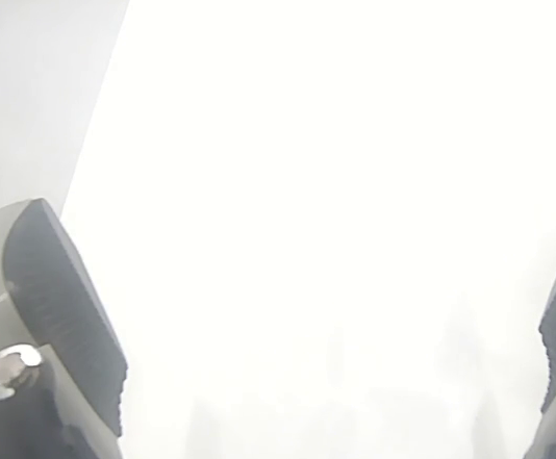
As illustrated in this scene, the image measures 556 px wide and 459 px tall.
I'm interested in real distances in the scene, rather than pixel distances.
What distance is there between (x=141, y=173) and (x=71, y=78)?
147.7 cm

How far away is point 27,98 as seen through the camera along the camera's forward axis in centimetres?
158.3

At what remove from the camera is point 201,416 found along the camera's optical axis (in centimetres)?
21.3

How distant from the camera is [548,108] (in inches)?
10.48

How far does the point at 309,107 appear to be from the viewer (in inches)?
11.95

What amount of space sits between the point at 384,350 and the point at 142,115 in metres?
0.219

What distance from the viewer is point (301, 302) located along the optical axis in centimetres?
23.3

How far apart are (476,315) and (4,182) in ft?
4.802

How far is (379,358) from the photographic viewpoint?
0.210 m

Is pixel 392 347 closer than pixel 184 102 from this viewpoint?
Yes

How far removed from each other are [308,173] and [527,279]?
0.409ft

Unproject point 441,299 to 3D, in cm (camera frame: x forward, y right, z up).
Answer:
(21.9, 7.4, -3.1)

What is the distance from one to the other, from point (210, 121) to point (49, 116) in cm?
138.5

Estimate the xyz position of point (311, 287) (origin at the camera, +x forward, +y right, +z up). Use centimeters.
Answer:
(23.6, 1.6, -2.7)

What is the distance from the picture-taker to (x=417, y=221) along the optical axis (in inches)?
9.59

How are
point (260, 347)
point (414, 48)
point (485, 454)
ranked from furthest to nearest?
1. point (414, 48)
2. point (260, 347)
3. point (485, 454)

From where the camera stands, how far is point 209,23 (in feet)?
1.220

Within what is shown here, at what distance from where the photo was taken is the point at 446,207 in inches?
9.64

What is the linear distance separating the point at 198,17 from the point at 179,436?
0.300 metres

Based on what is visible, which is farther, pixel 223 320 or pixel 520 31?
pixel 520 31

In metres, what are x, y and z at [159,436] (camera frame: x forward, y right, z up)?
(0.212, -0.049, -0.086)

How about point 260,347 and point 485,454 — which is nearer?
point 485,454

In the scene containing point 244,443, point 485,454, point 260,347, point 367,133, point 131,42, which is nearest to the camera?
point 485,454
